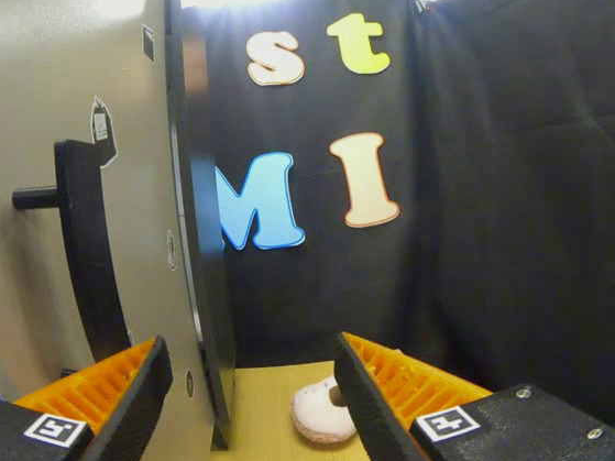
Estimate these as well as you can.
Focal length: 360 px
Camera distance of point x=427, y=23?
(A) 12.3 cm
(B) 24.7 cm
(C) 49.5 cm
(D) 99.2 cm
(D) 99.2 cm
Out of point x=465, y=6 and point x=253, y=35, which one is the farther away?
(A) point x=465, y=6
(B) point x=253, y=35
(B) point x=253, y=35
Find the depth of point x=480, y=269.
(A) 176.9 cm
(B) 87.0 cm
(B) 87.0 cm
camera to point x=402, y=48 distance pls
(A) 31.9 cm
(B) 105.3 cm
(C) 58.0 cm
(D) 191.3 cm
(B) 105.3 cm
